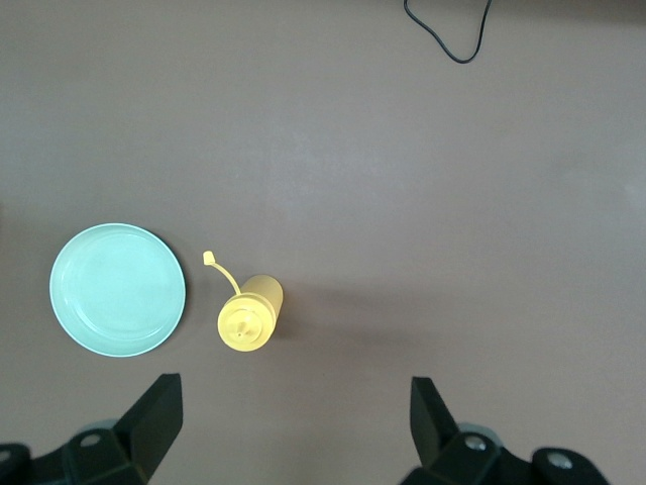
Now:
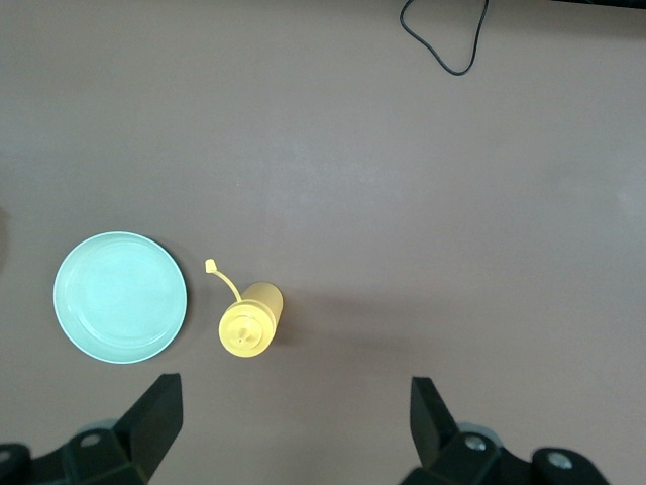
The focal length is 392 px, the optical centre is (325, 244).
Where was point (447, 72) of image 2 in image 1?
[452, 60]
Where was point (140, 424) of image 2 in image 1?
on the gripper
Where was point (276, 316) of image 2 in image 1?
[276, 310]
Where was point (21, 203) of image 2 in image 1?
[16, 194]
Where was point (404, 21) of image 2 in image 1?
[408, 7]
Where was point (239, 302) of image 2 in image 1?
[238, 295]
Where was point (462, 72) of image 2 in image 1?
[467, 60]
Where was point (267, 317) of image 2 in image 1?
[267, 311]
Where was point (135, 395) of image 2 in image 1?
[134, 389]
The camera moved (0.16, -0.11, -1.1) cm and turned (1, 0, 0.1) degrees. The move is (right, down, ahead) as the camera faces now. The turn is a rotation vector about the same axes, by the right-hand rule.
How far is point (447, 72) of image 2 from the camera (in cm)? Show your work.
Match in image 1: (452, 60)
Lens distortion: small
With the camera's turn undone = (452, 60) rotated by (-1, 0, -0.1) degrees = (451, 68)
Parallax in x = 451 - 447 = 4 px, too small to triangulate
Depth ≈ 58.9 cm
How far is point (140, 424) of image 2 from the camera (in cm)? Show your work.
Match in image 1: it moves with the camera, so can't triangulate
Depth ≈ 11.6 cm
